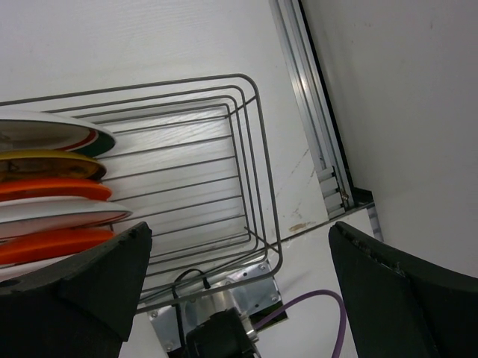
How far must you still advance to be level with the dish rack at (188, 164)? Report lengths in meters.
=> 0.226 m
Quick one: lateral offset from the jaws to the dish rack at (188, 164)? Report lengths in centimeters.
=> Left 7.6 cm
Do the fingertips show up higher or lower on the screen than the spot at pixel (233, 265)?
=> Higher
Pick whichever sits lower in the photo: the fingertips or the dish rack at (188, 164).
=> The fingertips
